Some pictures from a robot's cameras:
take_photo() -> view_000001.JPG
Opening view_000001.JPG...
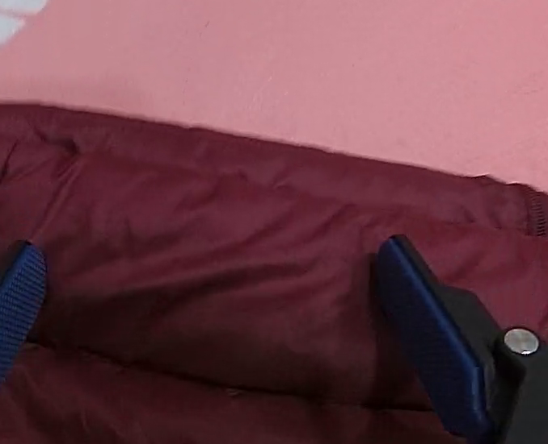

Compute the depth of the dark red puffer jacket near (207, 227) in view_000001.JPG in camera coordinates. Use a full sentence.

The range from the camera to the dark red puffer jacket near (207, 227) in view_000001.JPG is 115 mm.

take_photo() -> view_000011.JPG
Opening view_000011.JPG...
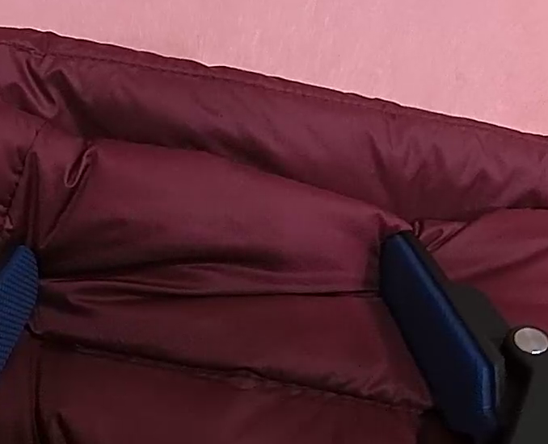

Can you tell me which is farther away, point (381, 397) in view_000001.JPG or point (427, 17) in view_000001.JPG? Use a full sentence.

Of the two, point (381, 397) in view_000001.JPG and point (427, 17) in view_000001.JPG, the farther is point (427, 17) in view_000001.JPG.

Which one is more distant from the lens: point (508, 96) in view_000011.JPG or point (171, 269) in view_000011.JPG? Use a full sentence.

Of point (508, 96) in view_000011.JPG and point (171, 269) in view_000011.JPG, the one sitting further away is point (508, 96) in view_000011.JPG.

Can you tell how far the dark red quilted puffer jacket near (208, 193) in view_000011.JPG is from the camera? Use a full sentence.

The dark red quilted puffer jacket near (208, 193) in view_000011.JPG lies at roughly 104 mm from the camera.

